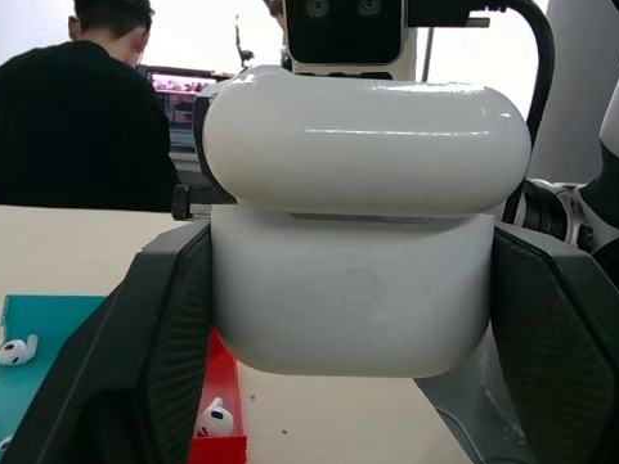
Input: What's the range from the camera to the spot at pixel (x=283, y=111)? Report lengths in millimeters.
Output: Roughly 77 mm.
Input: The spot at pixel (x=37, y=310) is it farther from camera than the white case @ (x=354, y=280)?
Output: Yes.
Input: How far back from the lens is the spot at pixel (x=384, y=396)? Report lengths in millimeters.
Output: Depth: 336 mm.
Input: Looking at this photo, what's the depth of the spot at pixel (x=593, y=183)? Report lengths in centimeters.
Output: The spot at pixel (x=593, y=183) sits about 32.3 cm away.
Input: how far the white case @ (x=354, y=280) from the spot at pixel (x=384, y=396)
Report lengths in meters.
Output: Somewhere around 0.274 m.
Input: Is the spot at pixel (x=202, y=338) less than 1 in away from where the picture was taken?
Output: No.
